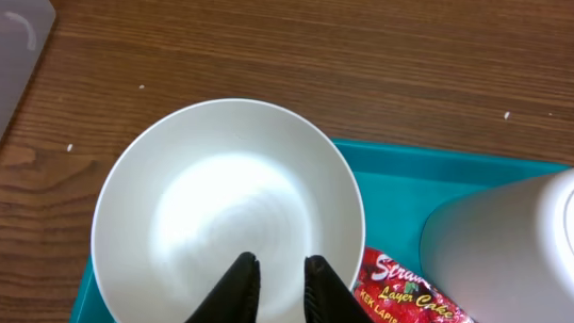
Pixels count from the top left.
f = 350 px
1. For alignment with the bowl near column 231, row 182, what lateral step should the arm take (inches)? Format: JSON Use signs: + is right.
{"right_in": -1.1}
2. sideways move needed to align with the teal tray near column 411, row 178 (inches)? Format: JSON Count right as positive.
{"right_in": 3.2}
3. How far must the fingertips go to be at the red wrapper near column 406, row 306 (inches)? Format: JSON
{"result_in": 4.3}
